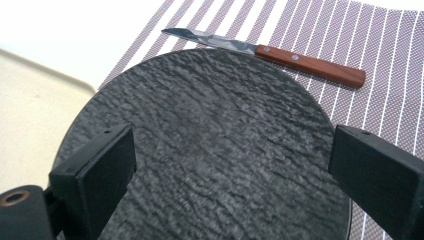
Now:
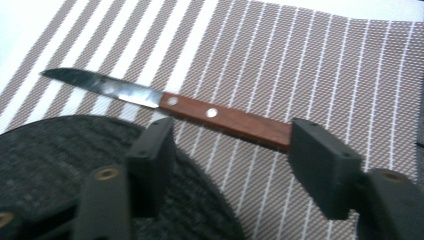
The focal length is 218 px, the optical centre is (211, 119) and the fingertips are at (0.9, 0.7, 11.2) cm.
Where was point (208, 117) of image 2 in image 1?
[292, 60]
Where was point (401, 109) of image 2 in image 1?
out of view
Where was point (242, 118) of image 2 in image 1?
[316, 61]
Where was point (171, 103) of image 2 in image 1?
[266, 50]
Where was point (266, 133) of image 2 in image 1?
[334, 71]
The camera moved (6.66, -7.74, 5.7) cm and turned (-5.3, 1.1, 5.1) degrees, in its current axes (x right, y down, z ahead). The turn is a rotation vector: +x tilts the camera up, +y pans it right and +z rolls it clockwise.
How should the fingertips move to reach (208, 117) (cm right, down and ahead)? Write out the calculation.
In image 1: (292, 60)
Lens distortion: small
Without the rotation = (292, 60) rotated by (5.3, -1.1, -5.1) degrees = (283, 31)
Parallax in y = 31 - 117 = -86 px
Pixels from centre = 31 - 119 = -88 px
Depth = (focal length × move down - pixels from centre × move ahead) / parallax = (218 × (-7.74) - (-88) × 5.7) / (-86) = (-1687.32 - (-501.6)) / (-86) = -1185.72 / (-86) = 13.8 cm
Right of the camera = (x - centre x) × depth / focal length = (208 - 211) × 13.8 / 218 = -0.2 cm
Down from the camera = (y - centre y) × depth / focal length = (117 - 119) × 13.8 / 218 = -0.1 cm
From the fingertips = (right, down, depth) - fingertips = (-0.2, -0.1, 13.8) - (0.9, 0.7, 11.2) = (-1.1, -0.8, 2.6) cm
Would the fingertips close on that exact spot? no
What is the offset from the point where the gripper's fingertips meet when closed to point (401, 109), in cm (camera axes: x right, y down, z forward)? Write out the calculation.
In image 1: out of view, so can't triangulate
Depth ≈ 13.7 cm
Right of the camera ≈ 12.1 cm
Down from the camera ≈ -0.6 cm
From the fingertips = (right, down, depth) - fingertips = (12.1, -0.6, 13.7) - (0.9, 0.7, 11.2) = (11.2, -1.3, 2.5) cm
Would the fingertips close on that exact spot? no
